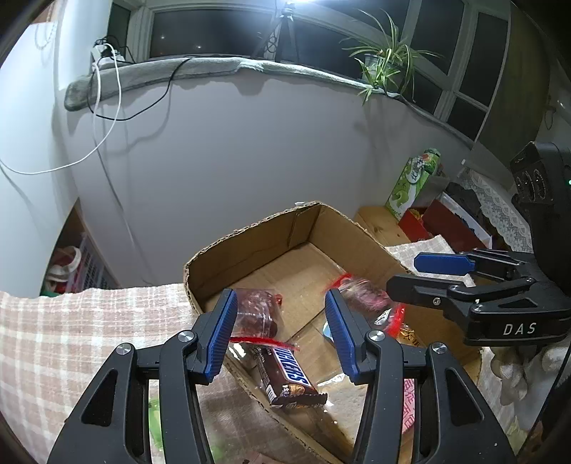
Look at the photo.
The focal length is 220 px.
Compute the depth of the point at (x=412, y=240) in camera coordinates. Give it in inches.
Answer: approximately 28.3 inches
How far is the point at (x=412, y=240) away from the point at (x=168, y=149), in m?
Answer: approximately 0.839 meters
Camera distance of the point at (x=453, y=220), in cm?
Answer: approximately 57.7 centimeters
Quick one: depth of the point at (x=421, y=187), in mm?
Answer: approximately 671 millimeters
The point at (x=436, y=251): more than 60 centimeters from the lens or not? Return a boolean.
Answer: false
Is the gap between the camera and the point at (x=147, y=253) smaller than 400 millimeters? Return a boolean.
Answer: false
